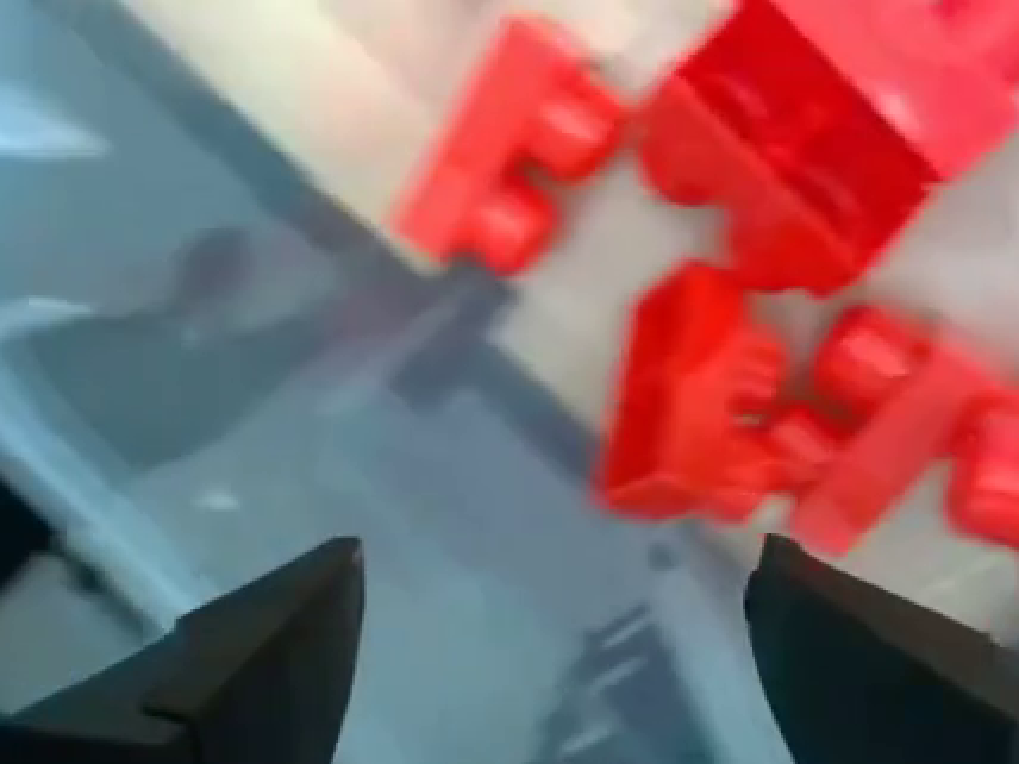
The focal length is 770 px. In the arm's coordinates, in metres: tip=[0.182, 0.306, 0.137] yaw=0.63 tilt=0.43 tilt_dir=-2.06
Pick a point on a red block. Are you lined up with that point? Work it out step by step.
Red block: pixel (541, 115)
Going straight down, the gripper lands at: (696, 303)
Error right in the picture ≈ -0.045 m
Error up in the picture ≈ 0.042 m
Picture right, in the arm's axes = (cos(yaw), sin(yaw)) = (cos(0.63), sin(0.63)) = (0.808, 0.589)
Picture up, in the arm's axes = (-sin(yaw), cos(yaw)) = (-0.589, 0.808)
Move = error right × picture right + error up × picture up = -0.045 × (0.808, 0.589) + 0.042 × (-0.589, 0.808) = (-0.061, 0.007) m
New position = tip + move = (0.182, 0.306) + (-0.061, 0.007) = (0.121, 0.313) m
Length of the move = √((-0.061)² + 0.007²) = 0.061 m
Lined up (within 0.02 m)? 0.061 ≥ 0.02, so no
